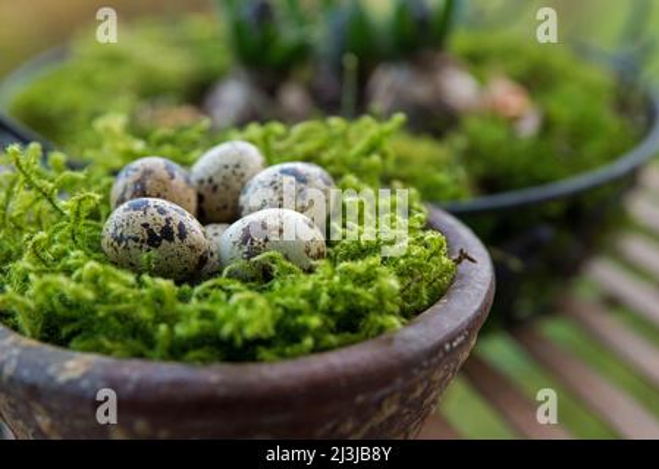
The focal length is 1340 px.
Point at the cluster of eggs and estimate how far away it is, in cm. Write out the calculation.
Pixel: (213, 202)
Opposite edges: (104, 226), (333, 185)
Size in the image = √((333 - 104)² + (226 - 185)²) = 233 px
Actual size ≈ 7.2 cm
Depth = focal length × actual size / size in the image = 1340 × 7.2 / 233 = 41.4 cm
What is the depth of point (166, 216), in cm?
40.5
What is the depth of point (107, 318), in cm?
37.8
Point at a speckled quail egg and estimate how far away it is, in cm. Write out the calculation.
Pixel: (156, 239)
Opposite edges: (104, 226), (207, 254)
Size in the image = √((207 - 104)² + (254 - 226)²) = 107 px
Actual size ≈ 3.2 cm
Depth = focal length × actual size / size in the image = 1340 × 3.2 / 107 = 40.1 cm
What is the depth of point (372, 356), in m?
0.366
